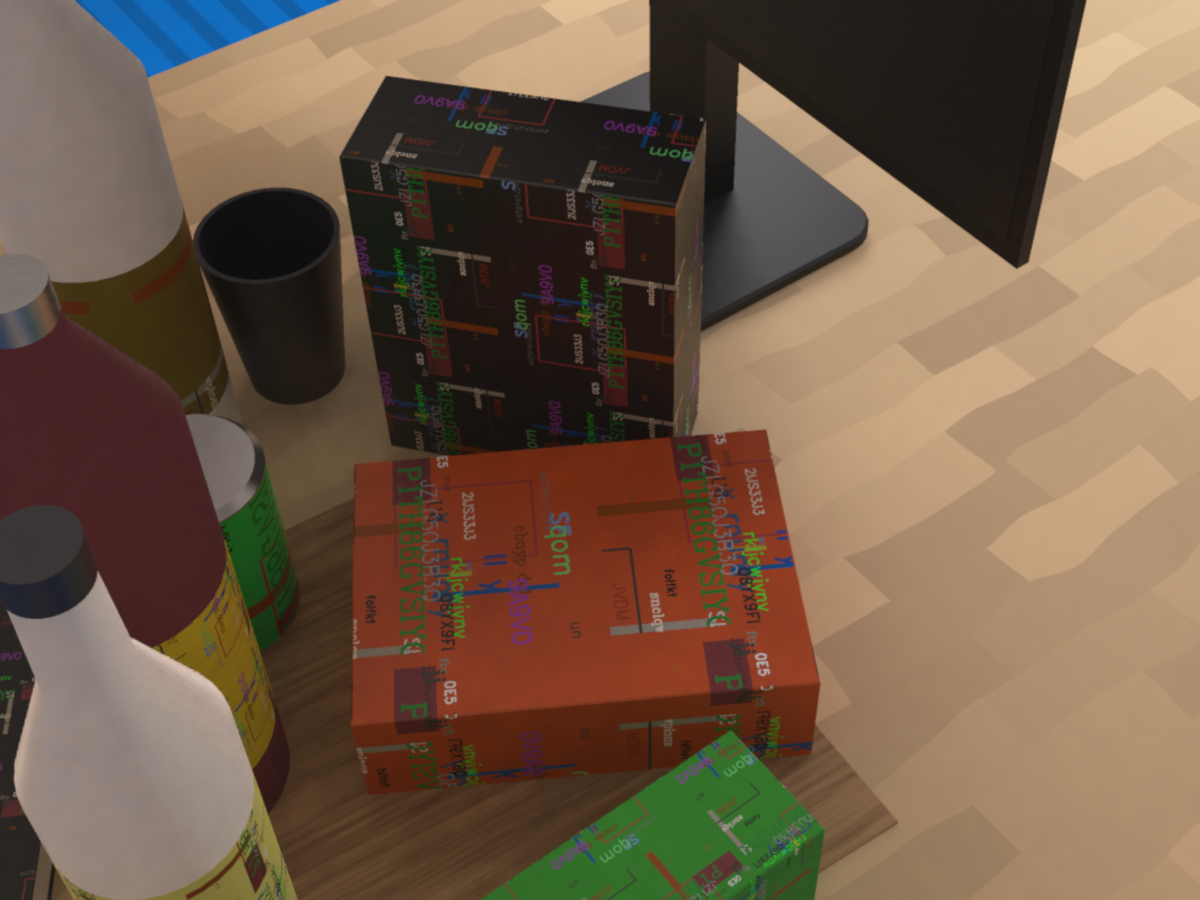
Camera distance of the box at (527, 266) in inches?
31.1

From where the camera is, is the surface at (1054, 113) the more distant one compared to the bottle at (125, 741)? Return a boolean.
true

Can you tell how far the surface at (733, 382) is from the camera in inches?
37.2

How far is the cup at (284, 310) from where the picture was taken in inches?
34.5

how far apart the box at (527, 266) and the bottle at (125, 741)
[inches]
13.2

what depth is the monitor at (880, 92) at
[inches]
32.1

